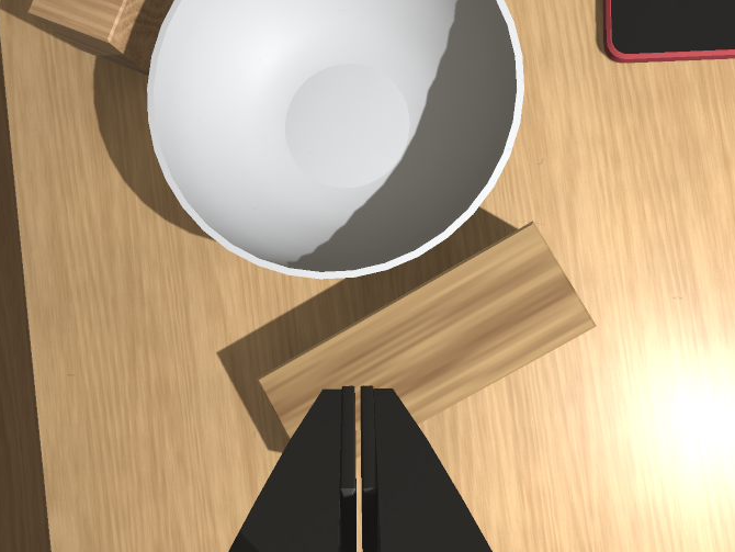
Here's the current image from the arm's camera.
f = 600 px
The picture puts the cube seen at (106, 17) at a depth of 11 inches.
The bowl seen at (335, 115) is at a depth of 12 inches.
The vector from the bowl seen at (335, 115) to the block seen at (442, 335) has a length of 5 inches.
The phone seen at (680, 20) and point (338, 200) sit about 7 inches from each other.
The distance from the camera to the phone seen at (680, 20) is 12 inches.
